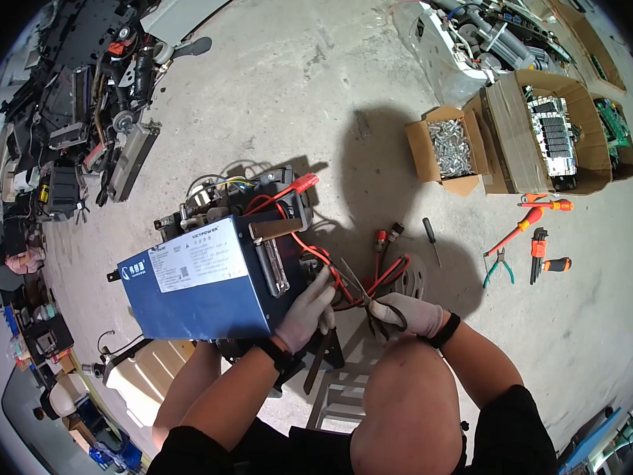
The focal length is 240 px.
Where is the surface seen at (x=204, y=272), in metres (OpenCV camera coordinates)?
(-0.166, 0.050, 0.329)

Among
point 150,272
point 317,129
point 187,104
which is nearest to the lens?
point 150,272

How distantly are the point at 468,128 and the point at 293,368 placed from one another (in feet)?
2.177

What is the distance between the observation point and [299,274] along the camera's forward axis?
20.06 inches

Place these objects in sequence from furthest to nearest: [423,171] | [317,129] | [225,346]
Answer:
[317,129], [423,171], [225,346]

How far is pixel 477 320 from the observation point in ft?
1.947

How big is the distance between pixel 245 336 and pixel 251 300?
0.072 meters

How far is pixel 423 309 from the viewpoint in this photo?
14.21 inches

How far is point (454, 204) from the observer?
56.8cm

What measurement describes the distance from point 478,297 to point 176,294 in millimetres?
759

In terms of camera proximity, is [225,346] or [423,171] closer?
[225,346]

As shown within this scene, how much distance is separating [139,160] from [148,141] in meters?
0.091

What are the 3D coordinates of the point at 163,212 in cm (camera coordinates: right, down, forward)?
(-57.6, -10.4, 78.2)

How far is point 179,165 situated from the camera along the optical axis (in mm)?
732

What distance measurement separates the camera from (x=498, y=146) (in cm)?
39.1

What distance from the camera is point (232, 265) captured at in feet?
1.032

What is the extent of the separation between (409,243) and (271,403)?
810 mm

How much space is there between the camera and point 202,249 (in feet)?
1.054

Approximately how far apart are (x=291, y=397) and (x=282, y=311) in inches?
24.04

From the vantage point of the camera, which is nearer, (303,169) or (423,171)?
(423,171)

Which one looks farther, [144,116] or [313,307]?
[144,116]

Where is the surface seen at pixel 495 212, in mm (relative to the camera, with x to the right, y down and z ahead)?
(498, -78, 541)

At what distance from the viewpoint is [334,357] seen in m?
0.567
